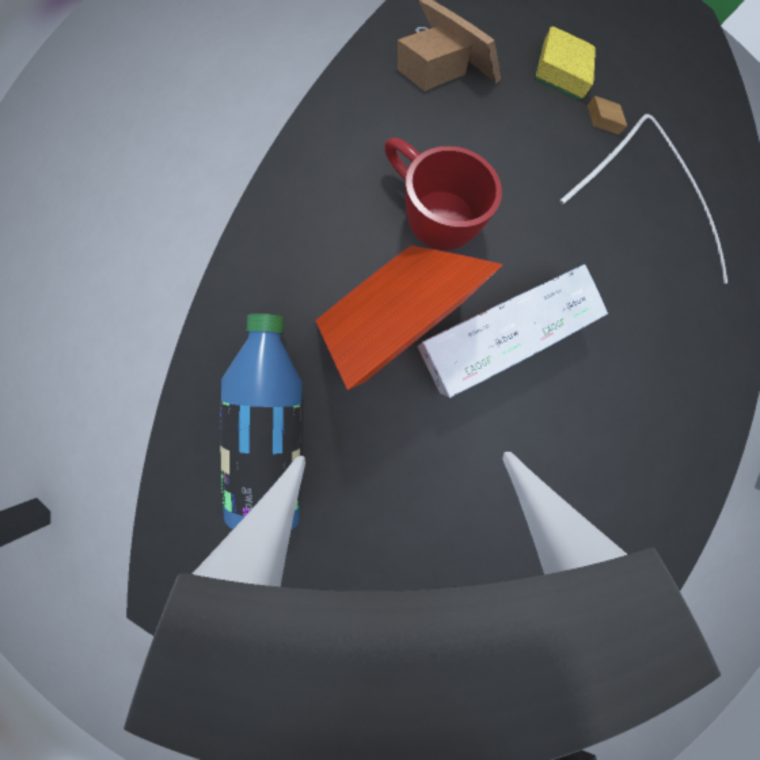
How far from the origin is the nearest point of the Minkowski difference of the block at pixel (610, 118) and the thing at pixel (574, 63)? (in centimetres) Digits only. 1
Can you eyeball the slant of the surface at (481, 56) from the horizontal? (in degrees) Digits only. 65
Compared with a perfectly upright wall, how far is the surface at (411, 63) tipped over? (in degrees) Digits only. 0
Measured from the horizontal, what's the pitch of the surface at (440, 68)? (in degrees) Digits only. 90
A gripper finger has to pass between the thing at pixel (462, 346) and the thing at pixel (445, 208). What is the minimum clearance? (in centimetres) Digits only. 6
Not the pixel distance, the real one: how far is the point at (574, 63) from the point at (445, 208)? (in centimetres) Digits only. 27
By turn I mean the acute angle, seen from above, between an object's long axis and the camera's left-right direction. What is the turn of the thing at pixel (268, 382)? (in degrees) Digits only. 87
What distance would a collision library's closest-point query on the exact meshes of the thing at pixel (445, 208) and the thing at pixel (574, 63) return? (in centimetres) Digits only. 21
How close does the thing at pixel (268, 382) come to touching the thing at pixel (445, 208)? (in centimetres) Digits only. 13
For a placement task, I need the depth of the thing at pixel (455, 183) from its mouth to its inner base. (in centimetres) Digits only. 6
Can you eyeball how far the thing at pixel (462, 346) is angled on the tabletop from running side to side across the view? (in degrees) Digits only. 26
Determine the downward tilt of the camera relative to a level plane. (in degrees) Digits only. 88
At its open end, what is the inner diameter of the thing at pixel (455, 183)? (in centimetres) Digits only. 6
